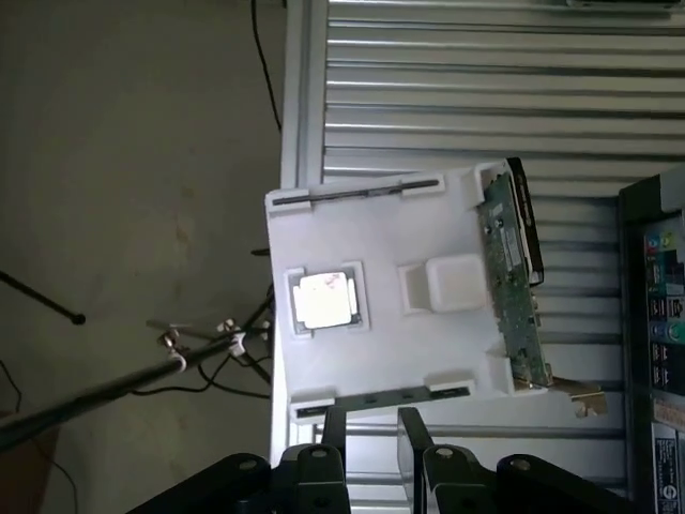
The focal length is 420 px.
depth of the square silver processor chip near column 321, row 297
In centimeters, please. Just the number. 34.0
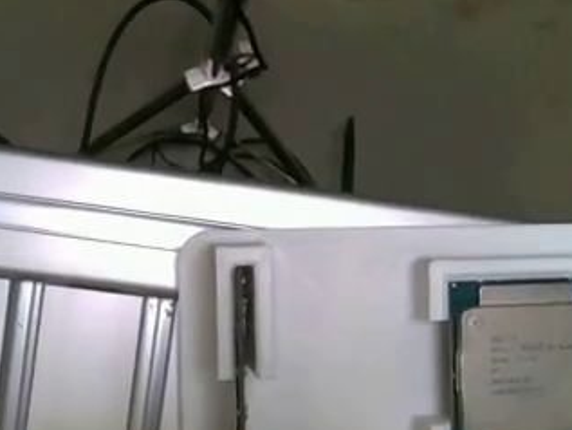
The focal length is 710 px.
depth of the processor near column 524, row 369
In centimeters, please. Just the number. 20.7
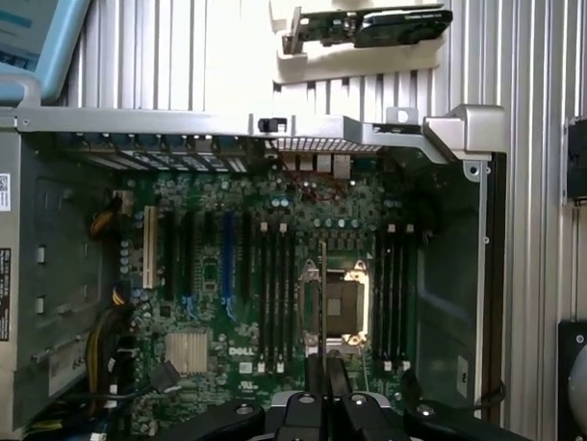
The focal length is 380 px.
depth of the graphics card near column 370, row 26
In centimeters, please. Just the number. 36.4
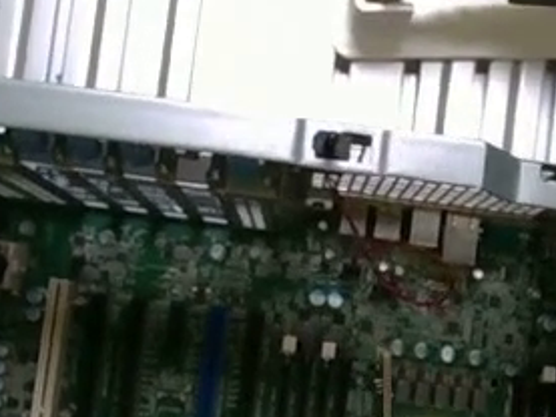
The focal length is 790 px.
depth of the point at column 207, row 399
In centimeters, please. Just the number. 40.7
